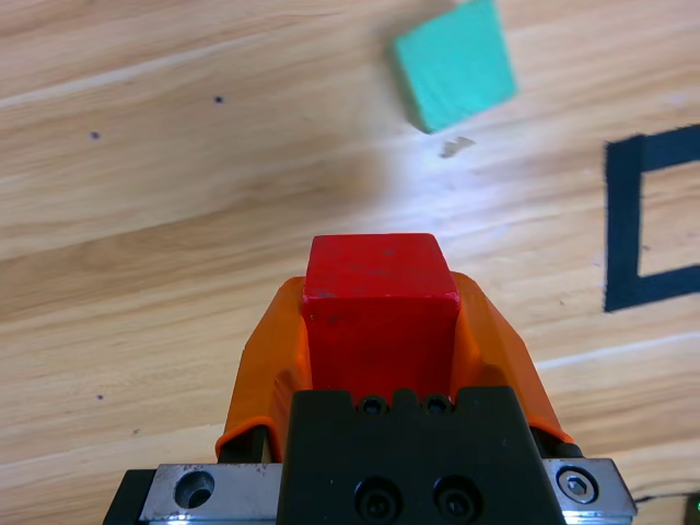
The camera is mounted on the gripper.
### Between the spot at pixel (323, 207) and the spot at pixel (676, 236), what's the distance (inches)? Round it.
around 8in

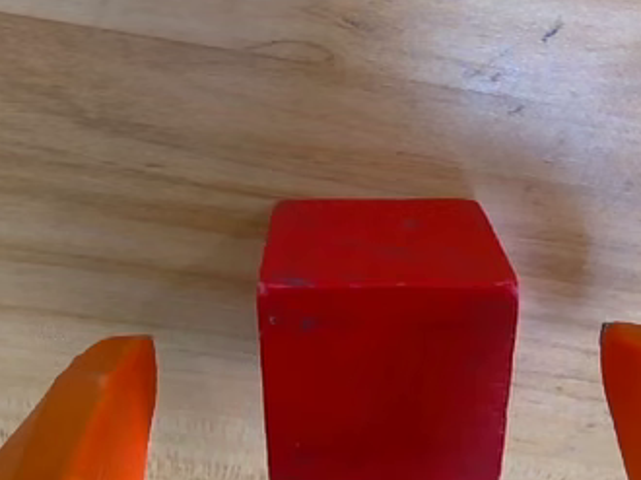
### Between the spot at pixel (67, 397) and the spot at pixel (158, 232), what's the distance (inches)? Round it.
around 2in

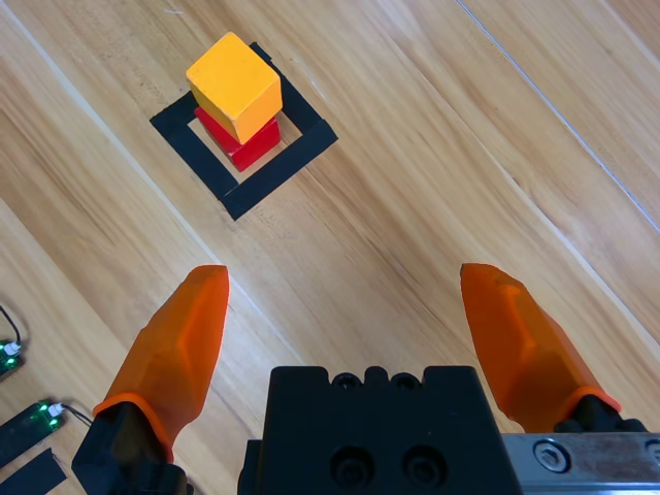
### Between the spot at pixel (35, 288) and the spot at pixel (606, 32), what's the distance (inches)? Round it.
around 19in

